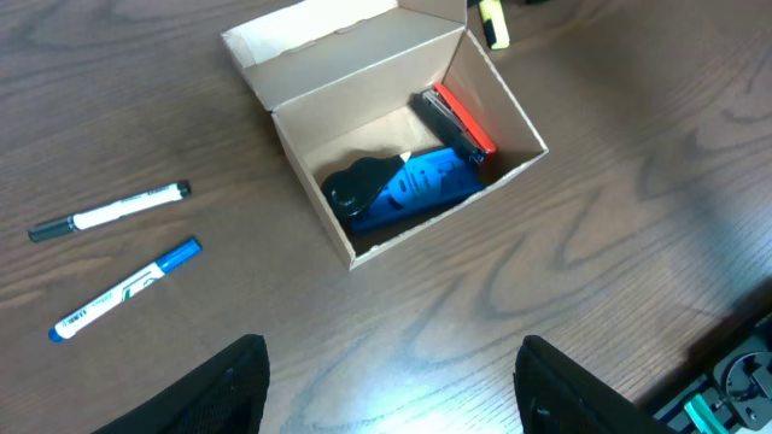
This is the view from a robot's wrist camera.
### Please report the left/right offset of the black cap at x=60, y=227 from the gripper. In cm, please.
Left 29.8 cm

### In the direction the gripper is pointing, how far off is the black cap at x=60, y=227? In cm, please.
24.0 cm

### My fingers vs the blue marker at x=173, y=259: how far apart, left to right? In cm, please.
Left 19.8 cm

### Work out how far the gripper fingertips are from the box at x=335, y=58. In cm, please.
32.6 cm

### What's the range from the camera to the blue marker at x=173, y=259? In cm, please.
35.7 cm

